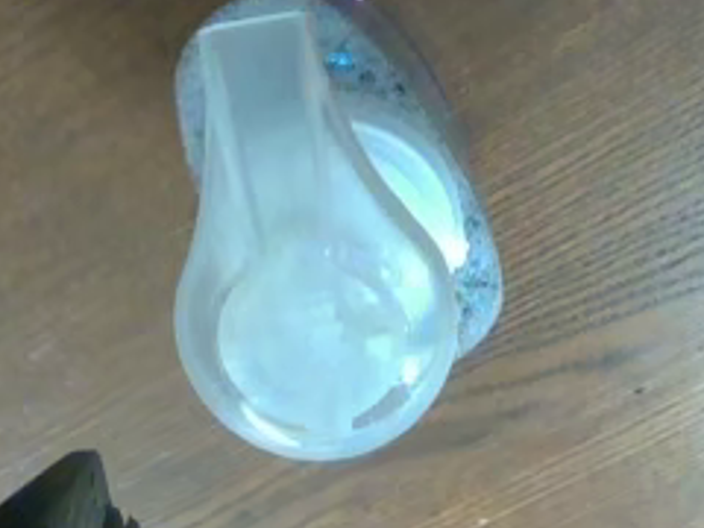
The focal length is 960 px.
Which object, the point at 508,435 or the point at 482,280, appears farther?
the point at 508,435

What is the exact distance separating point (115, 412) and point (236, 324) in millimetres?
205

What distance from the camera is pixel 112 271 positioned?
11.61 inches

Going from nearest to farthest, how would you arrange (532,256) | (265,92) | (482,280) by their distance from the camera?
(265,92) → (482,280) → (532,256)

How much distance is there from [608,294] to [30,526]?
23.3 cm

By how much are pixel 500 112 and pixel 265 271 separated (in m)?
0.171

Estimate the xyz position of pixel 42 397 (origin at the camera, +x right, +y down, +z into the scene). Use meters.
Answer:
(-0.097, 0.041, 0.310)

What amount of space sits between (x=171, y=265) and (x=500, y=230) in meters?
0.100

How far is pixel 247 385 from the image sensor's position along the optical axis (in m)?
0.121

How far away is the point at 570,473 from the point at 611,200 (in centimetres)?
9.1

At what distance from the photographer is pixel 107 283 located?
0.972 feet

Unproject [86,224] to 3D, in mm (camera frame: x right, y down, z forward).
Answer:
(-80, -12, 290)

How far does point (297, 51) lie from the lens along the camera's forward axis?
0.108 meters

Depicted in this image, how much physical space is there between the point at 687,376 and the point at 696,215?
0.052 m

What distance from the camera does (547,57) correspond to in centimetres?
26.6

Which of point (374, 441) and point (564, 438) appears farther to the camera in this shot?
point (564, 438)

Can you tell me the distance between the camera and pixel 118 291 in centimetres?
29.7

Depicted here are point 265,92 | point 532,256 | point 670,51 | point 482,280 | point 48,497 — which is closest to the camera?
point 48,497

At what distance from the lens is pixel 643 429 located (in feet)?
0.998

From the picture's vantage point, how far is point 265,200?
11.4 centimetres

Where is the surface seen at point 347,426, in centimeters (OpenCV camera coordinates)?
(0.0, 2.0, 12.3)

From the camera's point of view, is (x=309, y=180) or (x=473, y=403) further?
(x=473, y=403)

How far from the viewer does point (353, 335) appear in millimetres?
118
